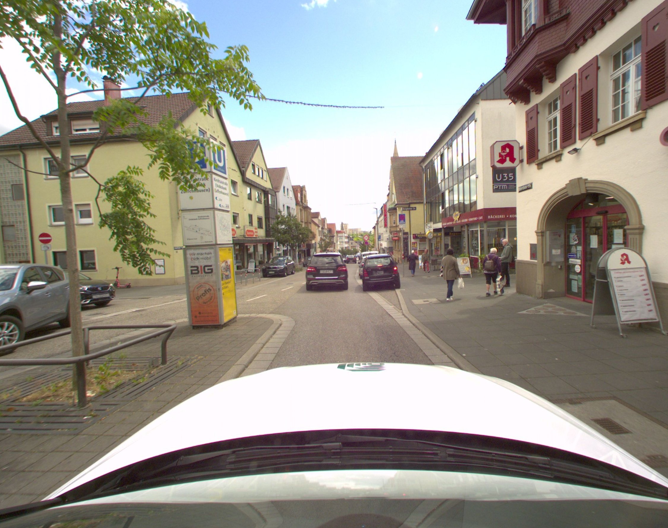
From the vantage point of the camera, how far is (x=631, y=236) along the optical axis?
4.77 m

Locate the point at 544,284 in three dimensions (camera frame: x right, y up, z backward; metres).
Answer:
(5.81, -0.56, -7.50)

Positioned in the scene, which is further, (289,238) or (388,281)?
(289,238)

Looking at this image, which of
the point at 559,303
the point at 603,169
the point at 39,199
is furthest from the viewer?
the point at 39,199

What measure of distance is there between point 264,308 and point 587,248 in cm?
963

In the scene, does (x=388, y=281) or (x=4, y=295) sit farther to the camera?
(x=388, y=281)

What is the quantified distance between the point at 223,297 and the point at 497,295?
304 inches

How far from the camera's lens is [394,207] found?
37909mm

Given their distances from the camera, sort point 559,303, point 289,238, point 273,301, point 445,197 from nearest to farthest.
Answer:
point 559,303, point 273,301, point 445,197, point 289,238

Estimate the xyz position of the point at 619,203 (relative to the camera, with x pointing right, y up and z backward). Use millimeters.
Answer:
(5519, 1150, -5091)

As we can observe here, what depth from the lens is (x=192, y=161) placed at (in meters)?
3.07

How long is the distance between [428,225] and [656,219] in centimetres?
2412

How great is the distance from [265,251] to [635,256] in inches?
1254

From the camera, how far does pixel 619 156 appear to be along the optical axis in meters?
5.00

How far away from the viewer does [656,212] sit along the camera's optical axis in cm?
439

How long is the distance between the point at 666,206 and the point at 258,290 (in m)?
14.1

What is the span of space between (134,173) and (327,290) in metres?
8.65

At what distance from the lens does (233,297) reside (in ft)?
22.8

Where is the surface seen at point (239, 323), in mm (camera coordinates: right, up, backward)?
(-2125, -1317, -6806)

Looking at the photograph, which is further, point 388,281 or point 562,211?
point 388,281

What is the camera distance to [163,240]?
596 cm

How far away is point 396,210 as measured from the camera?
37.6 meters

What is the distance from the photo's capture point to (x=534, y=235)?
7.90 metres
